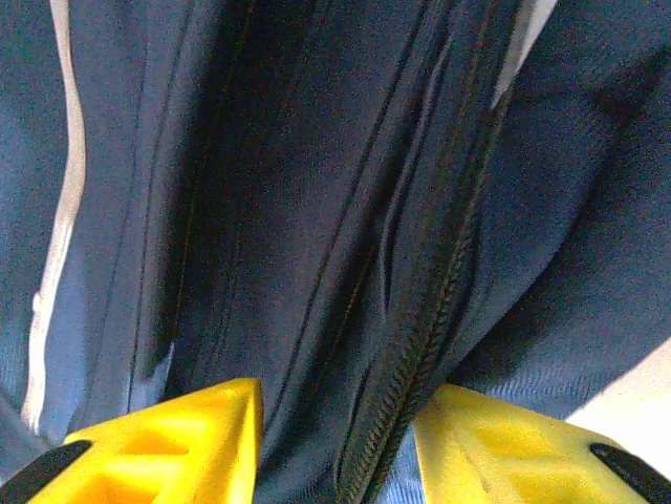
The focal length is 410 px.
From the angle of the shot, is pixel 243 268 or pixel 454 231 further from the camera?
pixel 243 268

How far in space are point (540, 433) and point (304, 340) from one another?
0.055m

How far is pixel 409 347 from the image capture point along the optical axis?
7.5cm

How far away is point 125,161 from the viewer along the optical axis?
0.381ft

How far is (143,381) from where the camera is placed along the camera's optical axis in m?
0.123

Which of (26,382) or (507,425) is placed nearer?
(507,425)

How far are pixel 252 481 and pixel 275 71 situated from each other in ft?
0.299

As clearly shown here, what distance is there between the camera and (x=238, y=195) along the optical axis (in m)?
0.109

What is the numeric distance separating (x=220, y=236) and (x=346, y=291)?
4.0 centimetres

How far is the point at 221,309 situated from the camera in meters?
0.118

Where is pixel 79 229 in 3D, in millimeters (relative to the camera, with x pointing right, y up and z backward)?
(-80, 7, -129)

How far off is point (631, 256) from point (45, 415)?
19.3 cm

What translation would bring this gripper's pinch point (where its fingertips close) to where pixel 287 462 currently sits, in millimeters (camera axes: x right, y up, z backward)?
(-14, -26, -23)

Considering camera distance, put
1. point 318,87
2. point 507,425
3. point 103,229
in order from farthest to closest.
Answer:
point 103,229, point 318,87, point 507,425

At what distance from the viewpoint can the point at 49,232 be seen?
0.133 meters

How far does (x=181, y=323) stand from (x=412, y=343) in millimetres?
74

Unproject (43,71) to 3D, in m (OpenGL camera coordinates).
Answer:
(-0.084, 0.052, -0.118)

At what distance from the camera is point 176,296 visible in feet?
0.379

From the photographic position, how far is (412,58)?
0.082m

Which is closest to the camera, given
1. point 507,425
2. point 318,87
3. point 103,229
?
point 507,425

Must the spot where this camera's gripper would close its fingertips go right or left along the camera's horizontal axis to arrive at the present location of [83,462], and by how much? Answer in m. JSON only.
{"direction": "left", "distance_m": 0.038}

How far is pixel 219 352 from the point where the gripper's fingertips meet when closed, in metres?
0.043

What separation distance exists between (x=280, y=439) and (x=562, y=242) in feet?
0.288

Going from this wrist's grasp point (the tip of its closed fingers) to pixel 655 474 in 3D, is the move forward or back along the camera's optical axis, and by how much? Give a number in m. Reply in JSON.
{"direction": "back", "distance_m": 0.037}

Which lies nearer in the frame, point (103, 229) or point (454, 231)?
point (454, 231)

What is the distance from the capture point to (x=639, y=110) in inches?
3.20

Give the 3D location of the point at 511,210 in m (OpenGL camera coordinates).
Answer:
(0.037, 0.009, -0.086)
